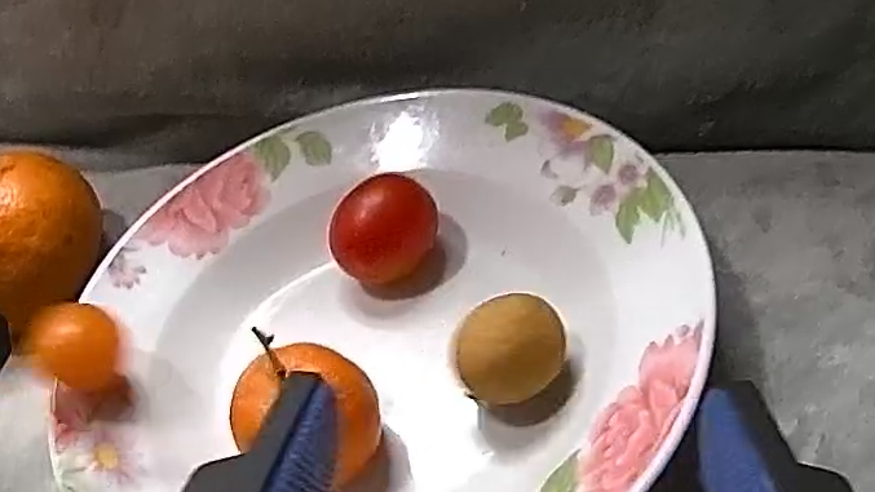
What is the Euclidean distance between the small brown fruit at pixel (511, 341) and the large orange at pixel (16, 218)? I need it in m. 0.174 m or so.
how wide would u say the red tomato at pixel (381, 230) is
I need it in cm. Around 3.3 cm, I'd say.
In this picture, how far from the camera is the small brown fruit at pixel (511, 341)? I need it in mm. Roughly 186 mm.
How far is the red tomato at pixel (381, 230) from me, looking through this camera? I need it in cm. Maybe 22.3 cm.
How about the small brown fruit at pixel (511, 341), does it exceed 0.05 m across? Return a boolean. False
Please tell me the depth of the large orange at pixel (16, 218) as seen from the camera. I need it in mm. Approximately 230 mm.
